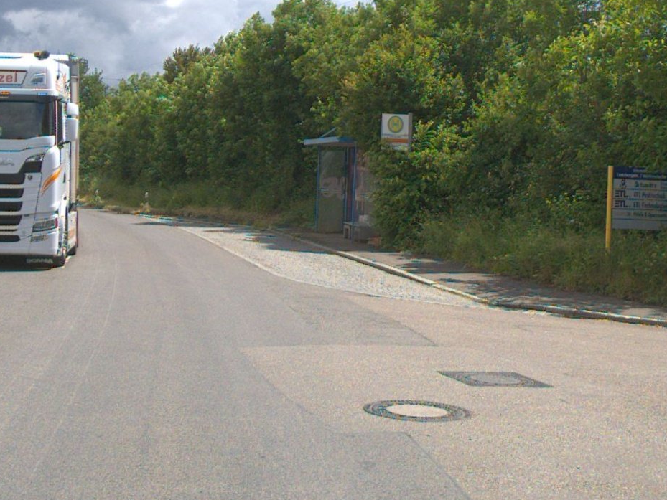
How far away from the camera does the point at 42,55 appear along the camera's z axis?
71.6 feet

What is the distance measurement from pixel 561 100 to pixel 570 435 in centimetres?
1795

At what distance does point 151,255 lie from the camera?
26.4 m

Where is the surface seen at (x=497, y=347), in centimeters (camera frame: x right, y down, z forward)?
(174, 98, 1248)

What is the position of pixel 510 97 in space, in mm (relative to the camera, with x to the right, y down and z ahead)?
(4123, -3391, 27143)

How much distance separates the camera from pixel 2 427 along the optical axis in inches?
296

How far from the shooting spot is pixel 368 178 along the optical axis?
32.1 metres

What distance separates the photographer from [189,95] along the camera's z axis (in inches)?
2420

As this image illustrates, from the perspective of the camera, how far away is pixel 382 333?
1322 centimetres

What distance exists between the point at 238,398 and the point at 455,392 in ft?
5.88

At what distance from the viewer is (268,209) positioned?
49580mm

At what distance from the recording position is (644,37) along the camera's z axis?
2280 centimetres

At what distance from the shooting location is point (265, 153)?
1887 inches

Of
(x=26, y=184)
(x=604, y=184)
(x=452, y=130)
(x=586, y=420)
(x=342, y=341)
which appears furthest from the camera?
(x=452, y=130)

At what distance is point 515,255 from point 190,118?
42.9m

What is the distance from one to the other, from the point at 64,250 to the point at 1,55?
13.4ft

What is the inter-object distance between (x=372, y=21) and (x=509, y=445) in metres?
29.7

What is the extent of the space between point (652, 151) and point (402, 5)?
15.6 m

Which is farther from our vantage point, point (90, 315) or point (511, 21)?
point (511, 21)

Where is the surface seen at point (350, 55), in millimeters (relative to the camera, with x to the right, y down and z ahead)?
(580, -6237, 38817)

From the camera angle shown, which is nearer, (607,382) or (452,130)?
(607,382)

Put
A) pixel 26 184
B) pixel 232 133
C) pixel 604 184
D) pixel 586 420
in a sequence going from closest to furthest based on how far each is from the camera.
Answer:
pixel 586 420 → pixel 26 184 → pixel 604 184 → pixel 232 133

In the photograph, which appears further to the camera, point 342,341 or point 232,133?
point 232,133
